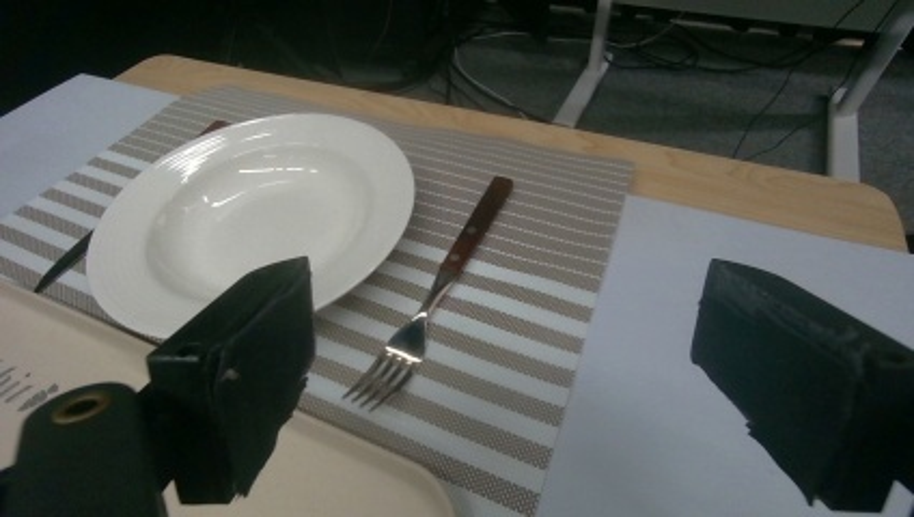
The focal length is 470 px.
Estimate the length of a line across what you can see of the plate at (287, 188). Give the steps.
Physical size ≈ 20.8 cm
Opposite edges: (89, 250), (411, 191)
Size in the image = sqrt((411 - 89)^2 + (250 - 191)^2) = 327 px
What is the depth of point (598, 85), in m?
1.599
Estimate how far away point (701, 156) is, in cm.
40.4
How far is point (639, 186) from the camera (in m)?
0.383
